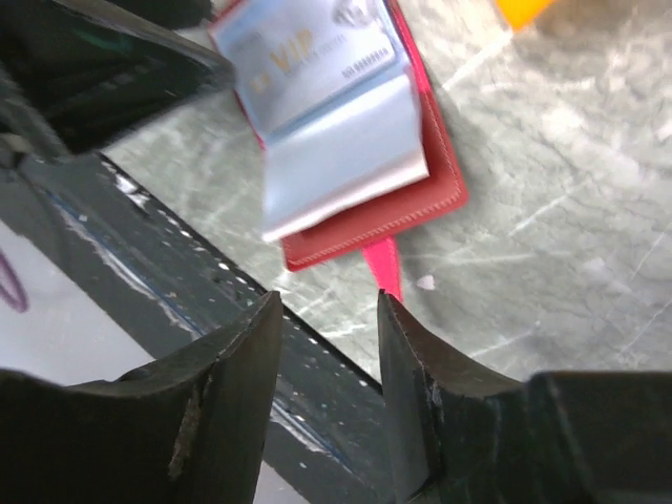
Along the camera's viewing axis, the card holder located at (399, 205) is 8 in out.
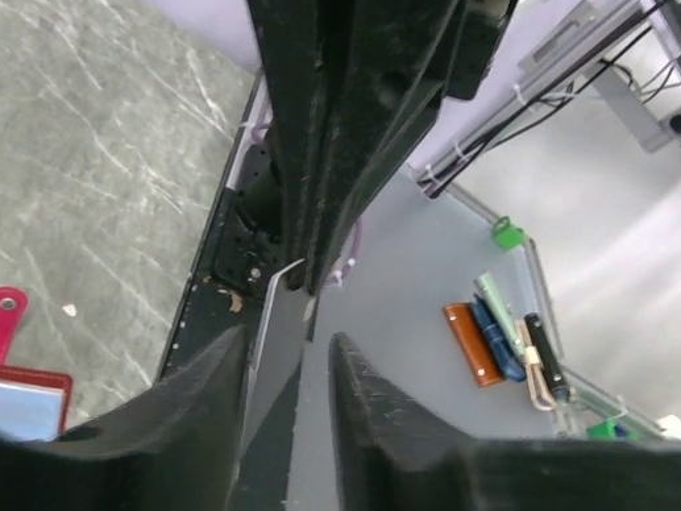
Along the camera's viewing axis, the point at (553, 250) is 41 in out.
